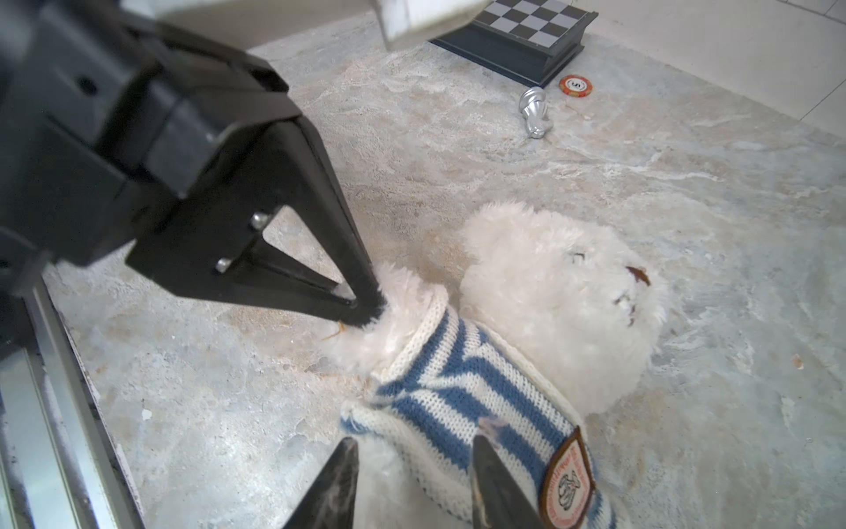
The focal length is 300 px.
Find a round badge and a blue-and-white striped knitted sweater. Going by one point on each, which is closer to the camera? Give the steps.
Round badge: pixel (577, 87), depth ≈ 37.7 cm
Blue-and-white striped knitted sweater: pixel (454, 384), depth ≈ 12.9 cm
Comparison: 12.9 < 37.7
Closer: blue-and-white striped knitted sweater
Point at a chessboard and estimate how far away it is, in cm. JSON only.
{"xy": [521, 37], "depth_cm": 36.6}
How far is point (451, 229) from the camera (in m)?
0.286
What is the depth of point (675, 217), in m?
0.288
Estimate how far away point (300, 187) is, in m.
0.092
